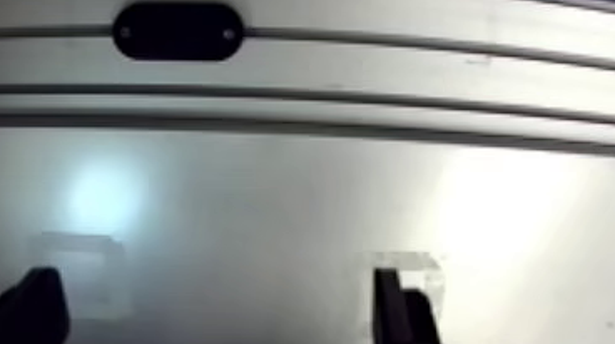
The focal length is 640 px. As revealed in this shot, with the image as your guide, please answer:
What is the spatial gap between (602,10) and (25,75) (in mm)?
489

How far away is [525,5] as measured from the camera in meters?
0.484

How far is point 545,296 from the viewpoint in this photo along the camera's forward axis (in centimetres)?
59.3

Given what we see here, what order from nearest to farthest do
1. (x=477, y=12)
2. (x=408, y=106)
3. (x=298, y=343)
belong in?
(x=477, y=12)
(x=408, y=106)
(x=298, y=343)

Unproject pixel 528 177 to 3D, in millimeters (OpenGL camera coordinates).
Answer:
(194, -4, -539)

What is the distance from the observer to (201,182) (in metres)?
0.538

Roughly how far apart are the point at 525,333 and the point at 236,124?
14.13 inches

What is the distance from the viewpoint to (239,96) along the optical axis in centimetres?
52.0

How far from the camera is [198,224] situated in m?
0.555

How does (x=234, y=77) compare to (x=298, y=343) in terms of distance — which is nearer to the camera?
(x=234, y=77)

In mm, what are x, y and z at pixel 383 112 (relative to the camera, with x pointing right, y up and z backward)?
(62, 49, -525)

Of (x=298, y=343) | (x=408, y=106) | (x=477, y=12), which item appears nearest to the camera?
(x=477, y=12)

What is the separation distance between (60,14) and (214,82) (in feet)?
0.464

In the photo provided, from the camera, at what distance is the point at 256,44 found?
49.9 centimetres

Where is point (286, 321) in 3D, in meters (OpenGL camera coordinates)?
(-0.020, -0.143, -0.602)

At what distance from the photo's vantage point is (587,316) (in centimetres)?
60.5

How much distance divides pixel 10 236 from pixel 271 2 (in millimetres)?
323

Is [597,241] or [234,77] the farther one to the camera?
[597,241]

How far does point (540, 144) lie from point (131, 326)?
421 mm

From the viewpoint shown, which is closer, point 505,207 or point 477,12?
point 477,12

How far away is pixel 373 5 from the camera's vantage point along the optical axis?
48.7 cm

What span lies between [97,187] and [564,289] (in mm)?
451

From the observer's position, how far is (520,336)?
617mm
